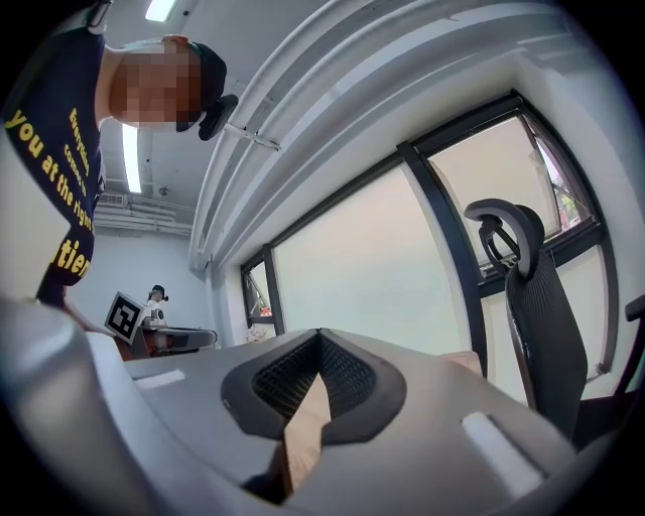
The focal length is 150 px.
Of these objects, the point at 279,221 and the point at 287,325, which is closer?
the point at 279,221

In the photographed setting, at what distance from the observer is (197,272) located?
97.71 inches

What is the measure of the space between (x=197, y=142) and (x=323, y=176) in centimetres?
207.3

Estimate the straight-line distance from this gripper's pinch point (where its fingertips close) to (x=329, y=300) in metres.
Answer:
1.143

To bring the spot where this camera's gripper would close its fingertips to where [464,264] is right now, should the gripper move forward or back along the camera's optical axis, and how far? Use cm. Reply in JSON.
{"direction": "forward", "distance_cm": 44.6}

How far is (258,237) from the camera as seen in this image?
155.4cm

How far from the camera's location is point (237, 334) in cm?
195.1

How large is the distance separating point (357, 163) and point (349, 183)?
184 mm

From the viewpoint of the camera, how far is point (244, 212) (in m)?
1.464

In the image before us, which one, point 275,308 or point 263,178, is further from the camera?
point 275,308

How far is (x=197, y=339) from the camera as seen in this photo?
0.663ft

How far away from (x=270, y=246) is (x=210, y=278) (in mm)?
1660

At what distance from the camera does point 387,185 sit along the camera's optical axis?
0.925 m

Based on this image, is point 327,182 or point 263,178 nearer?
point 327,182

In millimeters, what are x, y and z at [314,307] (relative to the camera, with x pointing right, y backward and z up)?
(-60, -1302, -460)

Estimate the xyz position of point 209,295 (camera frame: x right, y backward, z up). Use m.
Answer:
(-2.033, -2.341, -0.722)

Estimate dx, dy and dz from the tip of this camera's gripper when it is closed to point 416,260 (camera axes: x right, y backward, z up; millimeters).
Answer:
(557, -693, 26)

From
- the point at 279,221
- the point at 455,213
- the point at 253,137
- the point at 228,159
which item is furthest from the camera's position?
the point at 279,221

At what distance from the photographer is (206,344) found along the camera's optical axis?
0.693ft

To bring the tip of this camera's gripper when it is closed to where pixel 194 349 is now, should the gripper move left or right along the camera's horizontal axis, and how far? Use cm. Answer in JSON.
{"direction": "left", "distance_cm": 21.5}

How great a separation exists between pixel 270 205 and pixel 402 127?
3.647 ft

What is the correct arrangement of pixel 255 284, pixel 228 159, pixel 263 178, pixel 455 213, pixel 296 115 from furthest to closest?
pixel 255 284 > pixel 263 178 > pixel 228 159 > pixel 296 115 > pixel 455 213

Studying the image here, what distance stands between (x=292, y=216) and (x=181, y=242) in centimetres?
273.7

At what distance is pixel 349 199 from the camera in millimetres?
1124

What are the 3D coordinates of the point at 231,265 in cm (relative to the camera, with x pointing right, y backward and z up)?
(-146.6, -225.6, -15.7)

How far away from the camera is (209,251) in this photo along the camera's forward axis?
200.6 centimetres

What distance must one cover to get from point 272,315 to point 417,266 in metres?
1.489
